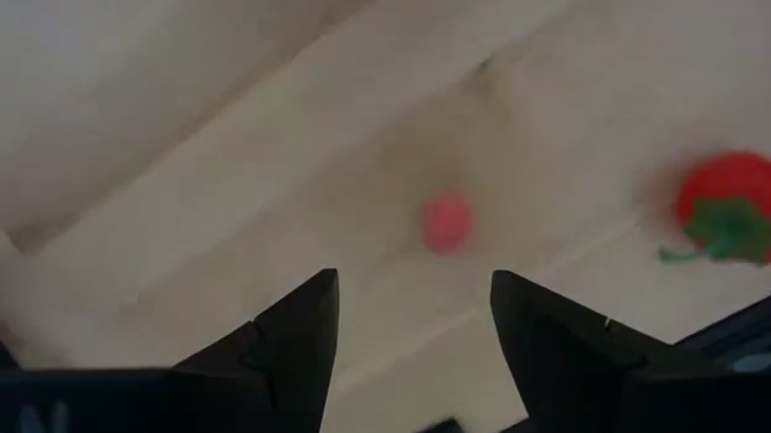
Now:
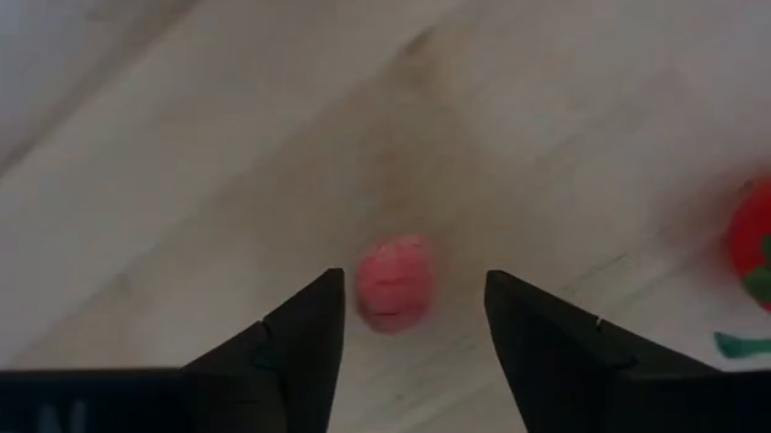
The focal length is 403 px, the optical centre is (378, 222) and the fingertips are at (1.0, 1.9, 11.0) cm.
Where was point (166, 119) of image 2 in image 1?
[296, 111]
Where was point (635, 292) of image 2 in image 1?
[612, 237]
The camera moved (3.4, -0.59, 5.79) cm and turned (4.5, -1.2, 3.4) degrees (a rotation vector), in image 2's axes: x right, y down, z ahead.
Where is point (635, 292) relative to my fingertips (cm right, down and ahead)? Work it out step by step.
Same point in image 1: (612, 237)
Lens distortion: small
Without the rotation = (612, 237) rotated by (-4.5, 1.2, -3.4) degrees = (626, 255)
Shift in y = 255 - 292 = -37 px
Pixels from centre = 255 - 222 = 33 px
Depth = (focal length × move down - pixels from centre × move ahead) / shift = (403 × (-0.59) - 33 × 5.79) / (-37) = (-237.77 - 191.07) / (-37) = -428.84 / (-37) = 11.6 cm
Right of the camera = (x - centre x) × depth / focal length = (635 - 378) × 11.6 / 403 = 7.4 cm
Down from the camera = (y - centre y) × depth / focal length = (292 - 222) × 11.6 / 403 = 2.0 cm
Offset = (right, down, depth) - fingertips = (7.4, 2.0, 11.6) - (1.0, 1.9, 11.0) = (6.4, 0.1, 0.6) cm
Is that point where the fingertips would close? no
